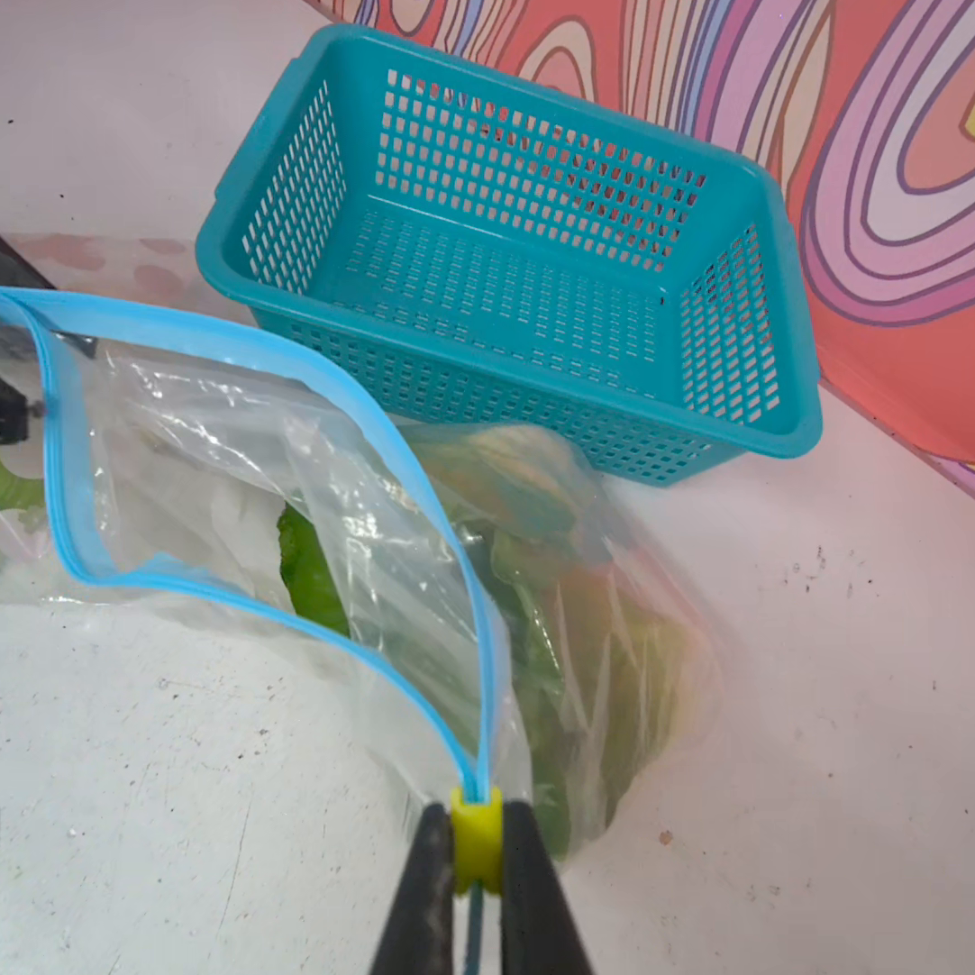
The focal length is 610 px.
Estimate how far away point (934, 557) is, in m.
0.46
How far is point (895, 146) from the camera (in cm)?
44.2
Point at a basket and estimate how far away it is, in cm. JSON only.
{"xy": [533, 259], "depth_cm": 52.1}
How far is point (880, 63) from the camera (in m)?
0.42
